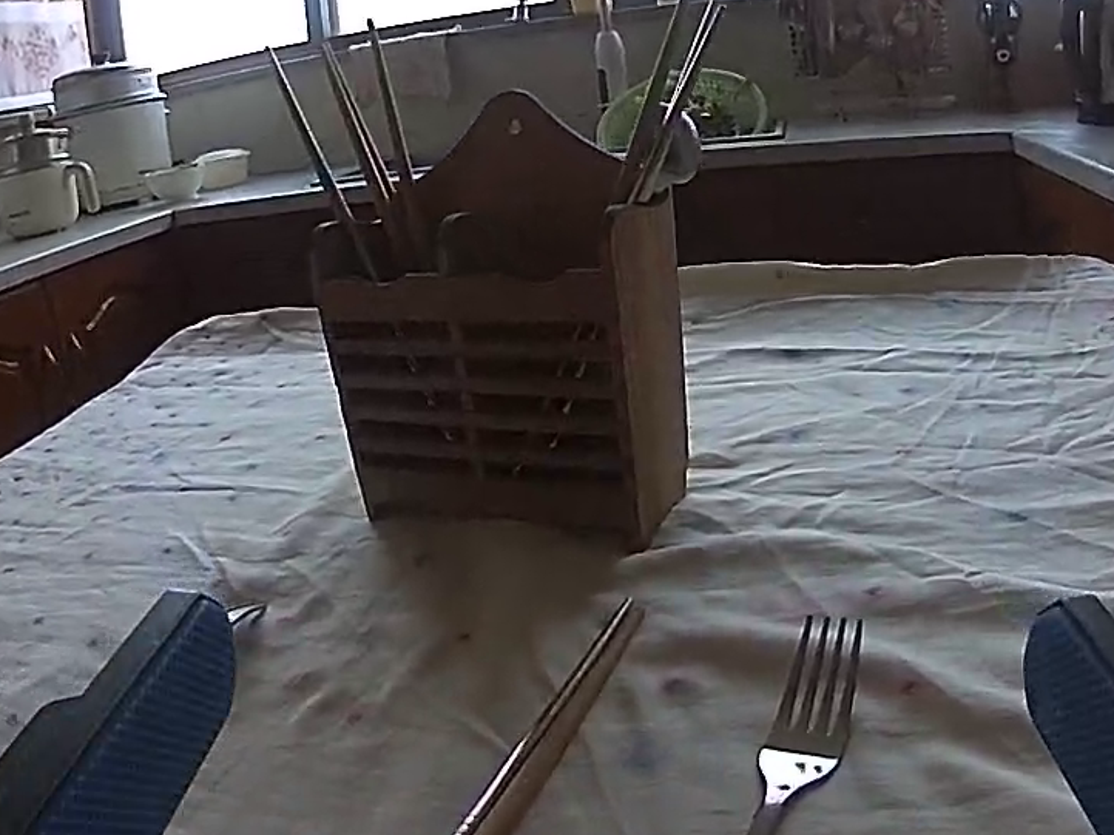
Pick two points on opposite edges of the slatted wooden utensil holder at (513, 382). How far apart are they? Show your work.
Actual size ≈ 18.6 cm
Opposite edges: (485, 106), (510, 516)
Apparent size = sqrt((510 - 485)^2 + (516 - 106)^2) = 411 px
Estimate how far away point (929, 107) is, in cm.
168.2
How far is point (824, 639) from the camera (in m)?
0.30
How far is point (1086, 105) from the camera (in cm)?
133.9
